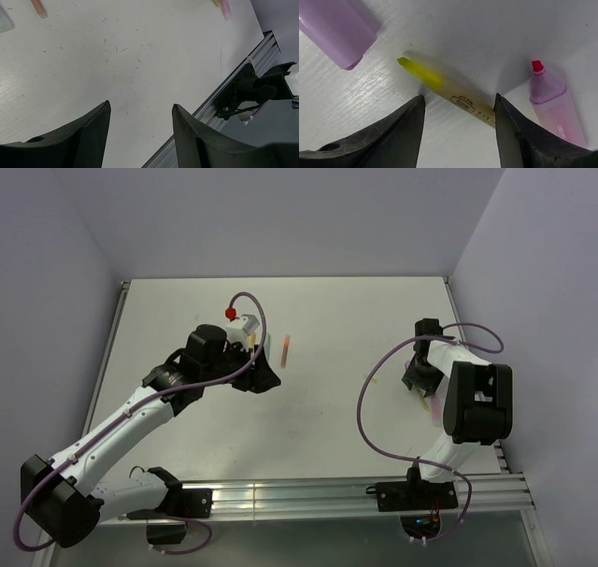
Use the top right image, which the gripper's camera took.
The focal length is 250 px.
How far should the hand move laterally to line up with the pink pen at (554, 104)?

right: 5.7 centimetres

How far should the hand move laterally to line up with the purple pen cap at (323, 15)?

left: 5.4 centimetres

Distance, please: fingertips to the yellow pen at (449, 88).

roughly 1.2 centimetres

